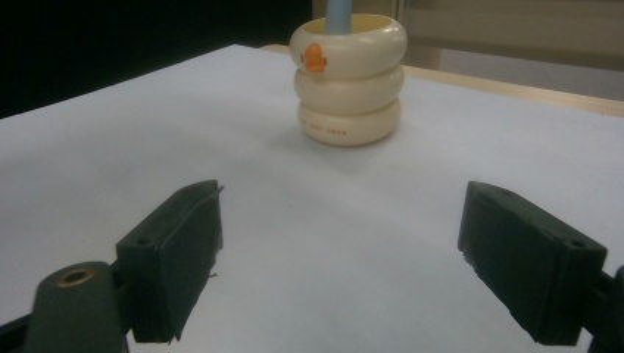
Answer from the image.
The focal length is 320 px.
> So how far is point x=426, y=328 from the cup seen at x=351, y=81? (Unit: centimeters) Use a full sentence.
The 3D distance between point x=426, y=328 and the cup seen at x=351, y=81 comes to 18.7 cm.
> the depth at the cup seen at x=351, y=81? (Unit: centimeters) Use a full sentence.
In camera coordinates, the cup seen at x=351, y=81 has a depth of 26.3 cm.
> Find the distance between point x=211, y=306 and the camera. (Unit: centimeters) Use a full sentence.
Relative to the camera, point x=211, y=306 sits at a depth of 18.1 cm.
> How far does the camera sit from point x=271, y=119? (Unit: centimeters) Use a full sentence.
The depth of point x=271, y=119 is 35.9 cm.
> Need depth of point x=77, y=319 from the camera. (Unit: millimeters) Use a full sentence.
From the viewpoint of this photo, point x=77, y=319 is 50 mm away.
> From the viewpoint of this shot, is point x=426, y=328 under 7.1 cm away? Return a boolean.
false
